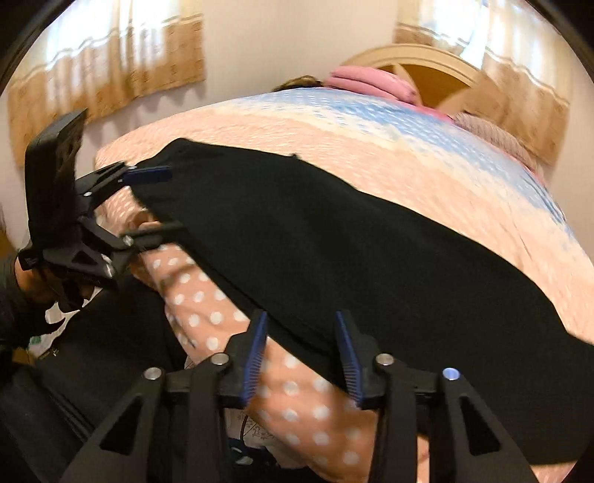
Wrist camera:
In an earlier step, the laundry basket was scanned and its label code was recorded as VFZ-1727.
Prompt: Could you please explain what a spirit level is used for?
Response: A spirit level is used to check whether a surface is perfectly horizontal or vertical.

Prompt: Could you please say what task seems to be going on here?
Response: Someone seems to be using grippers to spread out or fold a piece of black cloth on a bed.

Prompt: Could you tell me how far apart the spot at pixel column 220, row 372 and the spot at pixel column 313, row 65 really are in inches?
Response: 94.7 in

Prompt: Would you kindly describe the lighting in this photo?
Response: Bright daylight comes through the curtained windows, while the lower left of the view is darker.

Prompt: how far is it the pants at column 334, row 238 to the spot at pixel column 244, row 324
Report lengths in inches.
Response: 3.6 in

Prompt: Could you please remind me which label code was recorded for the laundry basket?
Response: The label code recorded for the laundry basket was VFZ-1727.

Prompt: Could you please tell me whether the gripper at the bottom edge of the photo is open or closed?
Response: It is open.

